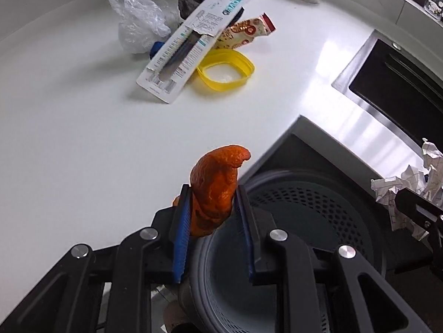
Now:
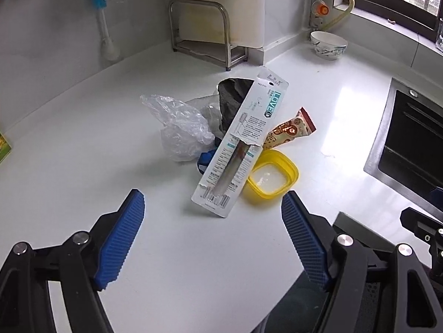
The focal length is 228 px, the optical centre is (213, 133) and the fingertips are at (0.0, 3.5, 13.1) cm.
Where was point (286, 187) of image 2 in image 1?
[240, 82]
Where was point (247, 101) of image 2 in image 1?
[207, 1]
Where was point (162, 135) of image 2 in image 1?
[120, 27]
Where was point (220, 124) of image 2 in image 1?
[178, 21]
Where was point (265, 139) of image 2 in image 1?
[221, 34]
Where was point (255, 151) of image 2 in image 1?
[207, 41]
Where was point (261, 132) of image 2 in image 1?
[217, 25]
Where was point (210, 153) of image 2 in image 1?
[163, 42]
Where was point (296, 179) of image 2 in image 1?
[251, 74]
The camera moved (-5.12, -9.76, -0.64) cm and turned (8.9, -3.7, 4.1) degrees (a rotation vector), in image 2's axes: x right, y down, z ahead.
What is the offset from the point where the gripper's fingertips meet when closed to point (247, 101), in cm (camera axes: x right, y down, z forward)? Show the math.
Same point in image 1: (207, 1)
Lens distortion: too large to triangulate
Estimated depth: about 33.1 cm
Right of the camera: about 5.0 cm
Down from the camera: about -4.8 cm
From the fingertips = (right, down, depth) - fingertips = (5.0, -4.8, 33.1) - (0.0, 3.5, 13.1) = (5.0, -8.3, 20.0) cm
Between the fingers? no
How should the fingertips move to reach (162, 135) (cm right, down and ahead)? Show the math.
Same point in image 1: (120, 27)
Lens distortion: too large to triangulate
Estimated depth: about 30.6 cm
Right of the camera = (x - centre x) * depth / focal length = (162 - 213) * 30.6 / 228 = -6.8 cm
Down from the camera = (y - centre y) * depth / focal length = (135 - 133) * 30.6 / 228 = 0.3 cm
From the fingertips = (right, down, depth) - fingertips = (-6.8, 0.3, 30.6) - (0.0, 3.5, 13.1) = (-6.8, -3.2, 17.5) cm
Between the fingers? no
